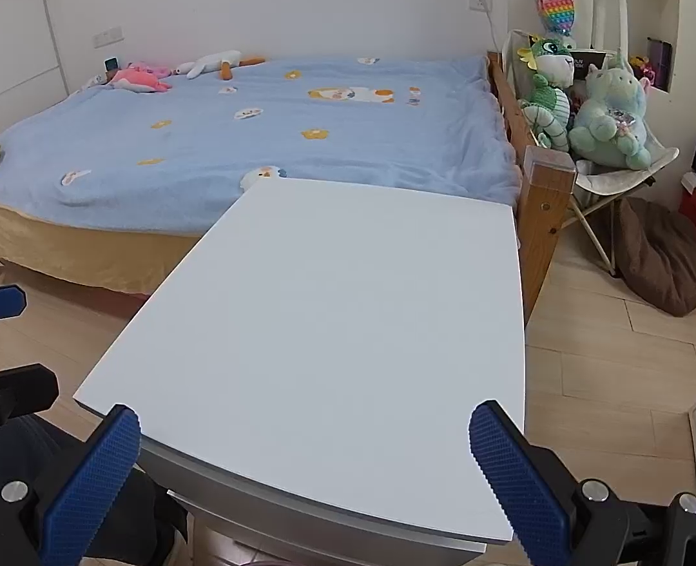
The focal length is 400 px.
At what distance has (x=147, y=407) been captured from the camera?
0.26 m

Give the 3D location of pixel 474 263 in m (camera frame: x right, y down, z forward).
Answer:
(0.127, -0.020, 0.383)

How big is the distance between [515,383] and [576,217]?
99.5cm

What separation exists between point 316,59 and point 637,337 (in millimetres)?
1510

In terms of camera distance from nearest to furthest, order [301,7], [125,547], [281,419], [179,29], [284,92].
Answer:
[281,419], [125,547], [284,92], [301,7], [179,29]

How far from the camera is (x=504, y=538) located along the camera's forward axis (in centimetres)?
19.0

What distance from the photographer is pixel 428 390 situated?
0.28 m

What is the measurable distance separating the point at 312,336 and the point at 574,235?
128.1 cm

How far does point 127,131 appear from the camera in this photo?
101.8cm

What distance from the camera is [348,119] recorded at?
0.95 metres

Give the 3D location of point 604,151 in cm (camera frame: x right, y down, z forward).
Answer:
(75.9, -38.1, 93.5)

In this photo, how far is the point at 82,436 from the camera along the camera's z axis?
728mm

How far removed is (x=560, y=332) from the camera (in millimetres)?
937

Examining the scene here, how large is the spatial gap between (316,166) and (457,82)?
818mm

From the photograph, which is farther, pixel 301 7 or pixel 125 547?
pixel 301 7

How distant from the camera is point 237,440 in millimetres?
247

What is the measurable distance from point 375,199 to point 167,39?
1.77 metres

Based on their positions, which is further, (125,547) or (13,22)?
(13,22)

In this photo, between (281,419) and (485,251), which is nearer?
(281,419)

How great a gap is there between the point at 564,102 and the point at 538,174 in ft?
2.60

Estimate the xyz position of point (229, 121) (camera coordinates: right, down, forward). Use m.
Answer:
(-0.318, -0.452, 1.003)

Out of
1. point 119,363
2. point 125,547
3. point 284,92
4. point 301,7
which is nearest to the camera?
point 119,363

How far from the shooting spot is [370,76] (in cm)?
128.1
